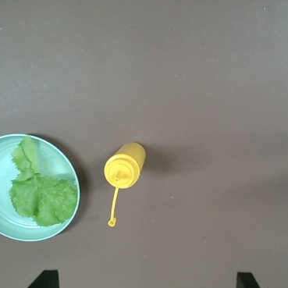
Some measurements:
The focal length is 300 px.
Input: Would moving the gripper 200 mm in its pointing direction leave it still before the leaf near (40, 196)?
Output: Yes.
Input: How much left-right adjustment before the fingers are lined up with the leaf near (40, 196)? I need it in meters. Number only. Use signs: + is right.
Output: -0.222
